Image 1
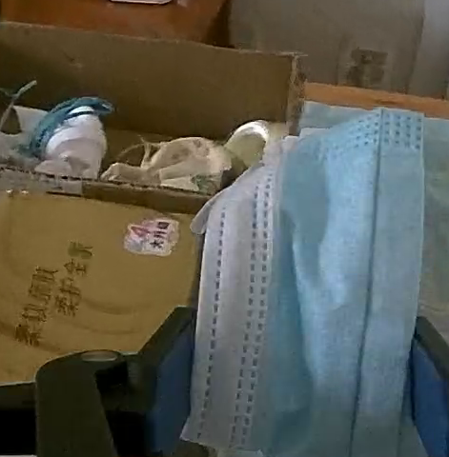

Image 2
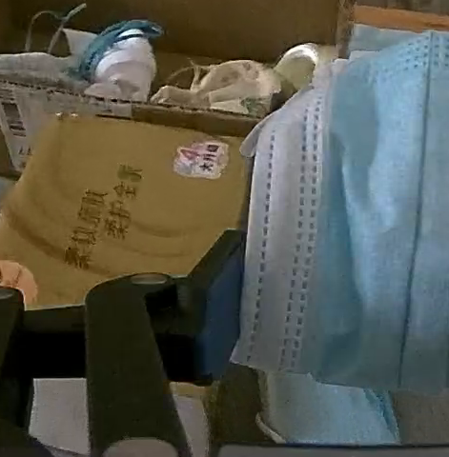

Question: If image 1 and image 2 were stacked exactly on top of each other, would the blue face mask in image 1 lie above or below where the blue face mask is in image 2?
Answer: Below.

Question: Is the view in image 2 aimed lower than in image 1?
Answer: Yes.

